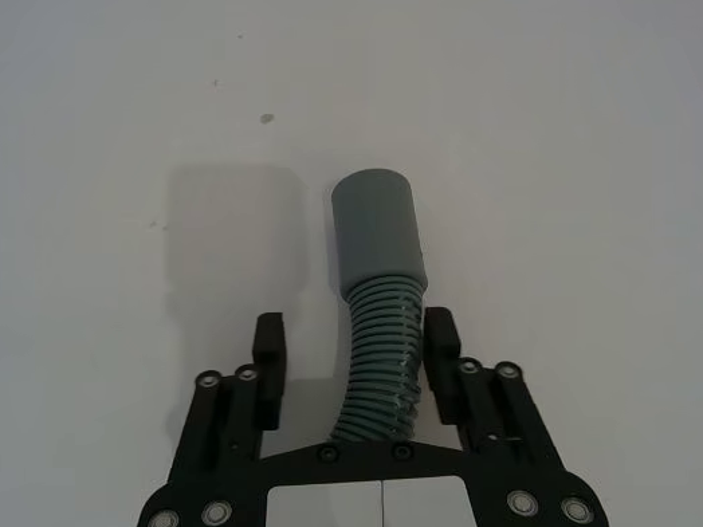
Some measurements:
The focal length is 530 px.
distant one of the point at <686, 91>, the point at <226, 164>:
the point at <686, 91>
camera proximity the point at <86, 248> vs the point at <372, 113>:
the point at <86, 248>
the point at <31, 200> observed depth:
6.7 inches
the point at <54, 322> z distance from camera:
6.1 inches
